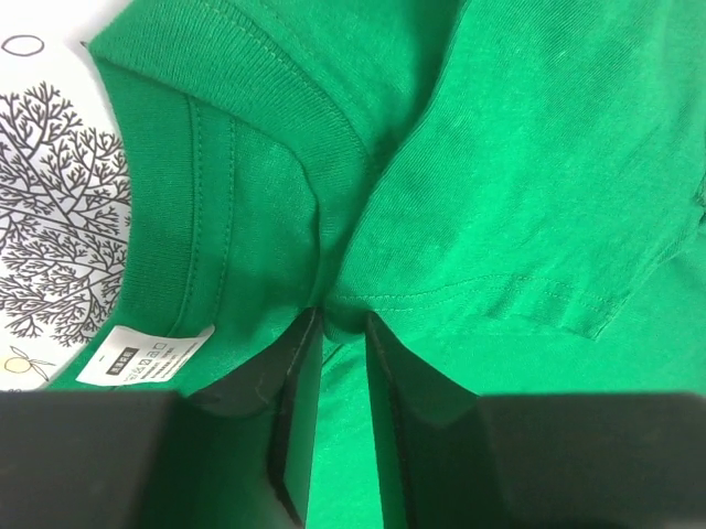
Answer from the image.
Query: From where this photo was taken, how far away is the collar label at (149, 355), in inches? Use a full sentence.
Result: The range from the camera to the collar label at (149, 355) is 4.9 inches.
Query: From where this photo was taken, how far away is the spot at pixel (570, 289), in inches? Use a full sentence.
Result: The range from the camera to the spot at pixel (570, 289) is 7.8 inches.
Query: From where this photo was taken, how far away is the spot at pixel (78, 23), in inches? Use a full sentence.
Result: The range from the camera to the spot at pixel (78, 23) is 3.5 inches.
Query: From where this photo was taken, how far away is the spot at pixel (527, 255), in inches? Use a full sentence.
Result: The range from the camera to the spot at pixel (527, 255) is 6.8 inches.
Query: From where this photo was taken, how far away is the spot at pixel (473, 40), in inches? Use a full sentence.
Result: The range from the camera to the spot at pixel (473, 40) is 4.0 inches.
Query: From where this photo was taken, how far away is the spot at pixel (377, 230), in inches? Use a full sentence.
Result: The range from the camera to the spot at pixel (377, 230) is 5.2 inches.
Query: Guess how far the spot at pixel (327, 398) is from the lens. I need it in inches. Use a full sentence.
Result: The depth of the spot at pixel (327, 398) is 7.2 inches.
